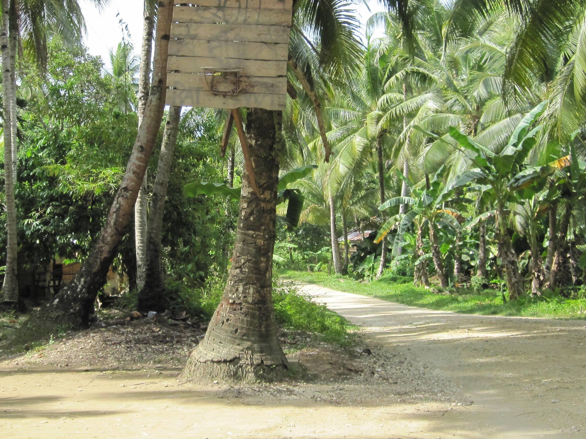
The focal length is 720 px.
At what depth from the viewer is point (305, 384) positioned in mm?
6896

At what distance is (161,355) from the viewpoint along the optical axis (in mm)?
8323

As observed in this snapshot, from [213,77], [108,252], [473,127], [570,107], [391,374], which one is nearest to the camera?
[213,77]

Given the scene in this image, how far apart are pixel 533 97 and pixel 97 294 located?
48.6 ft

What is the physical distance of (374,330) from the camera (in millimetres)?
12498

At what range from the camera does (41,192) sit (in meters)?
14.8

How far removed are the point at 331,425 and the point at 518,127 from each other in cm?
1008

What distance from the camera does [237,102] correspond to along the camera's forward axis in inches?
247

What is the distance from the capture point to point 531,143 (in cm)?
1415

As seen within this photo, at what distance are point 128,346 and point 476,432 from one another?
4596mm

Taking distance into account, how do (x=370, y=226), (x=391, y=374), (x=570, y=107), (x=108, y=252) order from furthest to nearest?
1. (x=370, y=226)
2. (x=570, y=107)
3. (x=108, y=252)
4. (x=391, y=374)

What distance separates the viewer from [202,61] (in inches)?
251

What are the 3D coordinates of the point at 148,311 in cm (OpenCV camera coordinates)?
(-214, 137, 1055)

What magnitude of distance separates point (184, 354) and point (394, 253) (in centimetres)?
1830

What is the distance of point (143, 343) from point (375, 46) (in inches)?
834

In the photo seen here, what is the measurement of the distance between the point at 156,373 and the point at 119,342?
1331mm

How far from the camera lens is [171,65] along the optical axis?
20.8ft

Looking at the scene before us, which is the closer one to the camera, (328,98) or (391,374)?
(391,374)

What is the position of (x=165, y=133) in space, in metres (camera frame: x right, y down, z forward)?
(-1.96, -1.31, 10.87)

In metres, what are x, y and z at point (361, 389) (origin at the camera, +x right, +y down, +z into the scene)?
(0.63, 1.59, 6.85)

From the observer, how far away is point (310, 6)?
34.3 ft

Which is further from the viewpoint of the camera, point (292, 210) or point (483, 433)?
point (292, 210)

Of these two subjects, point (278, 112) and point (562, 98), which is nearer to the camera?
point (278, 112)
